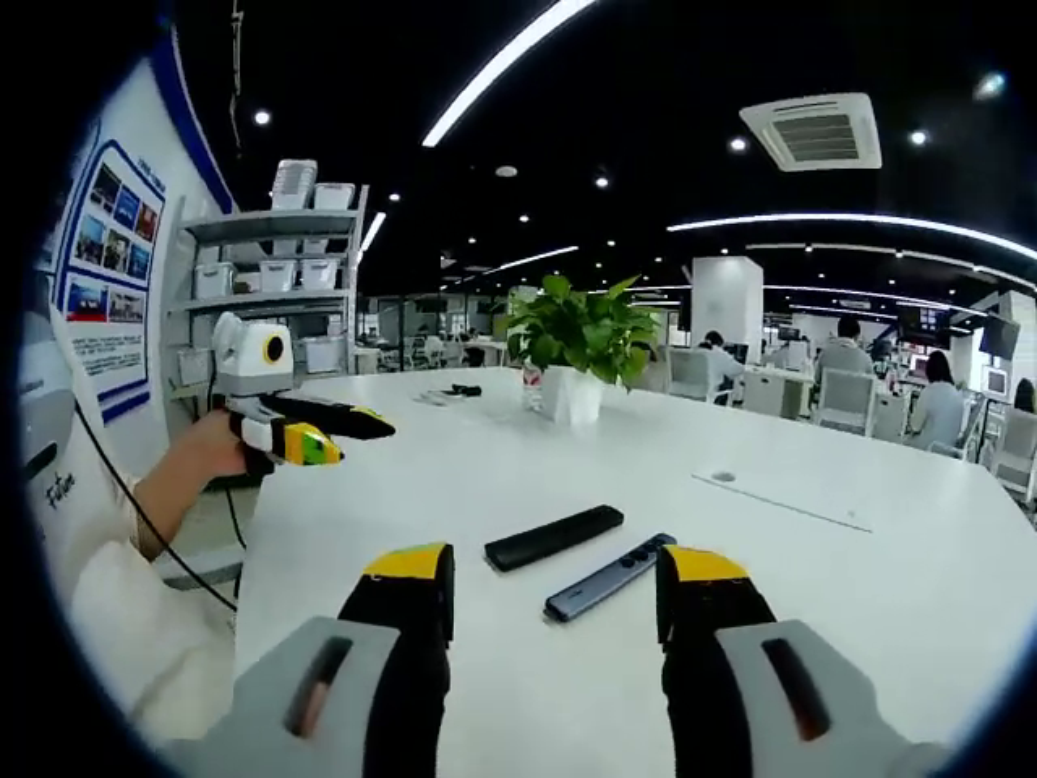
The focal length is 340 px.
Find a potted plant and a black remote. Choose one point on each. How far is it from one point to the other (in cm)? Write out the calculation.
Potted plant: pixel (588, 341), depth ≈ 64.2 cm
Black remote: pixel (577, 598), depth ≈ 22.1 cm
Gap across the image ≈ 26.3 cm
Depth gap = 64.2 - 22.1 = 42.1 cm
Total distance = √(gap across the image² + depth gap²) = √(26.3² + 42.1²) = 49.6 cm
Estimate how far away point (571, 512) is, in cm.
37.6
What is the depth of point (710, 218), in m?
3.793
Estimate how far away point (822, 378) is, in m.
1.842
